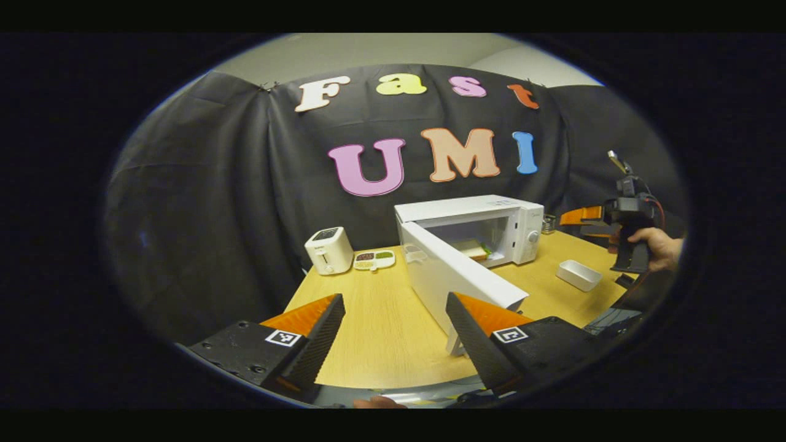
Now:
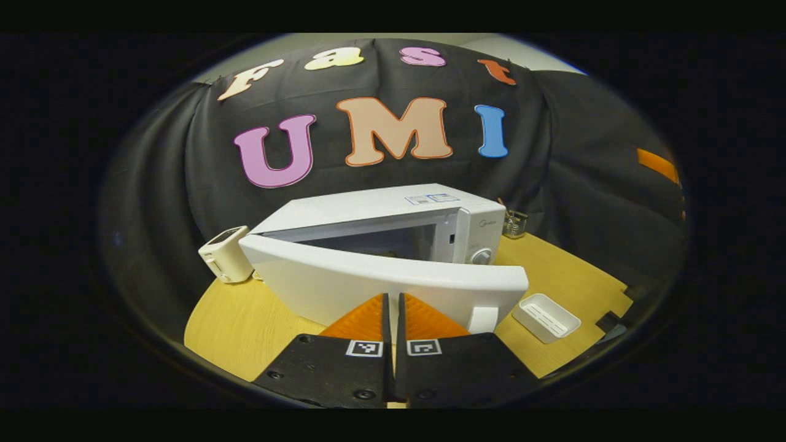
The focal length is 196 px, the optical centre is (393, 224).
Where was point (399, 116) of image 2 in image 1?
[464, 144]
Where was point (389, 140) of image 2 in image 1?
[459, 163]
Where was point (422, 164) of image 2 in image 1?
[480, 181]
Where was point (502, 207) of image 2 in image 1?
[542, 206]
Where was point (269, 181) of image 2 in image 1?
[365, 190]
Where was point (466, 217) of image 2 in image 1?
[524, 212]
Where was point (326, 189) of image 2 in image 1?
[412, 199]
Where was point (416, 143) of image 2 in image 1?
[476, 165]
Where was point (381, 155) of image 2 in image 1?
[453, 173]
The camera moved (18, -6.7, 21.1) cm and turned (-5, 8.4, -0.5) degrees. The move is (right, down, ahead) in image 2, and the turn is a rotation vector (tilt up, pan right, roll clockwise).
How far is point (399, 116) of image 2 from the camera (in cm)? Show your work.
Match in image 1: (464, 144)
Lens distortion: too large to triangulate
Estimated depth ≈ 55.5 cm
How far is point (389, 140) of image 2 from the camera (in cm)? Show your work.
Match in image 1: (459, 163)
Lens distortion: too large to triangulate
Estimated depth ≈ 57.7 cm
